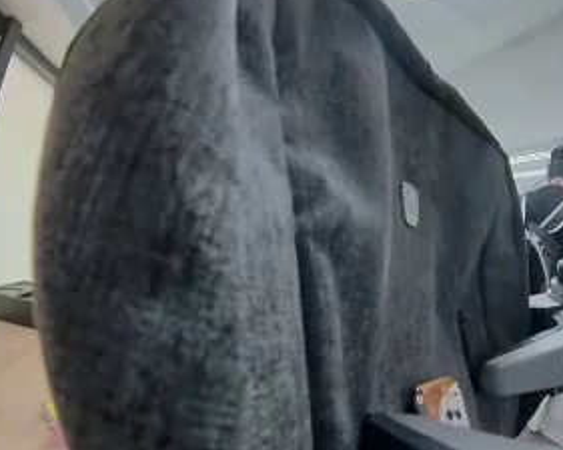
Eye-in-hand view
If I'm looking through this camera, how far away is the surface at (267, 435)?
The surface at (267, 435) appears at a camera distance of 5.9 cm.
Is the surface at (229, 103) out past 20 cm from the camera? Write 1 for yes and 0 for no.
0
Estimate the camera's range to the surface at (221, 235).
The surface at (221, 235) appears at a camera distance of 6.4 cm.
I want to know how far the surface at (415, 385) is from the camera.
Seen from the camera, the surface at (415, 385) lies at a depth of 12.1 cm.
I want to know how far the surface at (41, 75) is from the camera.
From where the picture was taken, the surface at (41, 75) is about 125.3 cm away.
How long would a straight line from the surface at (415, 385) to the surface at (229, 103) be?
Measured point to point, the surface at (415, 385) and the surface at (229, 103) are 13.7 cm apart.
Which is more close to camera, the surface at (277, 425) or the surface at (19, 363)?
For the surface at (277, 425) versus the surface at (19, 363), closer to the camera is the surface at (277, 425).
